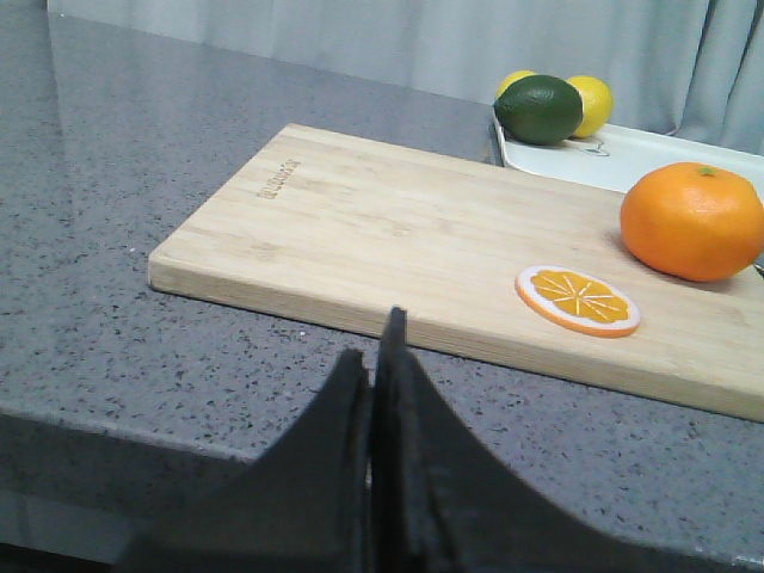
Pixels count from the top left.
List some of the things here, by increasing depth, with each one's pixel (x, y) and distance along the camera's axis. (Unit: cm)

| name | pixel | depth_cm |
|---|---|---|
| orange slice | [574, 300] | 27.8 |
| wooden cutting board | [321, 227] | 30.8 |
| orange fruit | [697, 222] | 30.9 |
| white cutting board | [615, 158] | 61.0 |
| yellow lemon | [598, 100] | 62.5 |

